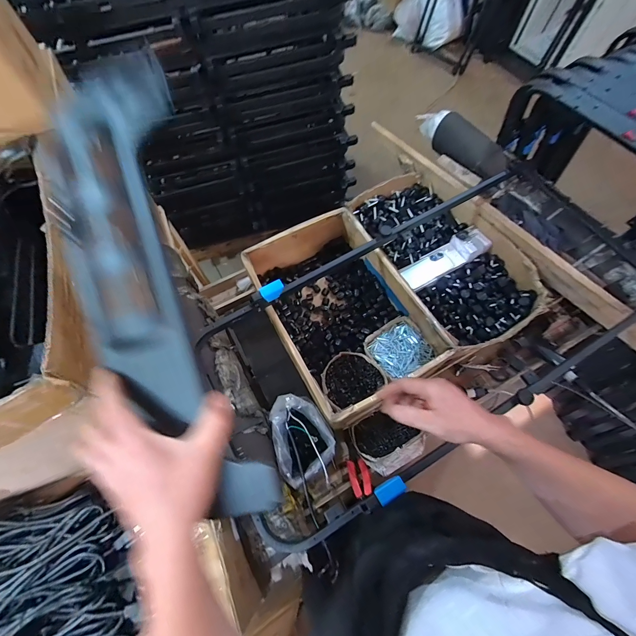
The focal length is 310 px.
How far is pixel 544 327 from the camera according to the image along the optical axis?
0.953m

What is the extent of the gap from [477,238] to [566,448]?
117.5cm

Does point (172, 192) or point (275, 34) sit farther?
point (172, 192)

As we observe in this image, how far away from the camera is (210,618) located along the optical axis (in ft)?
1.013

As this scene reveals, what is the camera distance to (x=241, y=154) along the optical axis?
1355 millimetres

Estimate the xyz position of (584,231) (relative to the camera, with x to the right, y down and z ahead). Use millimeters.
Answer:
(659, -213, 777)

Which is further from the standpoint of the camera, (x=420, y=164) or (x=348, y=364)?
(x=420, y=164)

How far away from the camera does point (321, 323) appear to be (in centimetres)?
94.0

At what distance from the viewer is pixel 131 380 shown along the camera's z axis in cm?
35.0

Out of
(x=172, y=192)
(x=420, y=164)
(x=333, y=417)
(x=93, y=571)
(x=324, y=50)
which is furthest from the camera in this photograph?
(x=172, y=192)

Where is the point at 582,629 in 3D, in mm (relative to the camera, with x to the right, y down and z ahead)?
(192, 226, 228)

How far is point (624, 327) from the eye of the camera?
2.493ft

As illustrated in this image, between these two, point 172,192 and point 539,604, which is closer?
point 539,604

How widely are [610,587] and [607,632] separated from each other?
1.22 inches

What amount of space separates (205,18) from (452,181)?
2.936 feet

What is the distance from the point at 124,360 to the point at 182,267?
0.558 m

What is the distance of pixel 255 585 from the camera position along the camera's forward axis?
1.943ft

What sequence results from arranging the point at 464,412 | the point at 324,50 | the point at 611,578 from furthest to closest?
the point at 324,50 > the point at 464,412 > the point at 611,578

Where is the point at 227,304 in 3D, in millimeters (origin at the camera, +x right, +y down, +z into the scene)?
(-309, -47, 1072)

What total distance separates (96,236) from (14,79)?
46.3 centimetres

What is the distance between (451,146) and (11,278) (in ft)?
4.137

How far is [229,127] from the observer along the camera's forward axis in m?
1.245

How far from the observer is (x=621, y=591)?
0.231m
